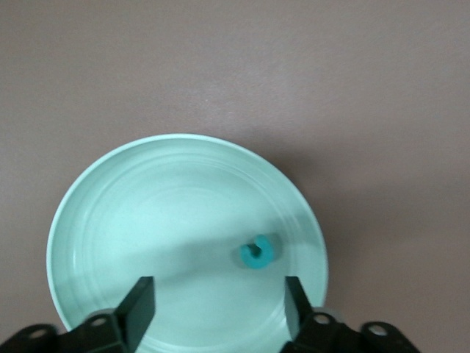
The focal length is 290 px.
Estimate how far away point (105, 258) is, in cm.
21.7
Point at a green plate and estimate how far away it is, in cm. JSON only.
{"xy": [110, 214], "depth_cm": 21.2}
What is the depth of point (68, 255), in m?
0.207
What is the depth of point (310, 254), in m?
0.198
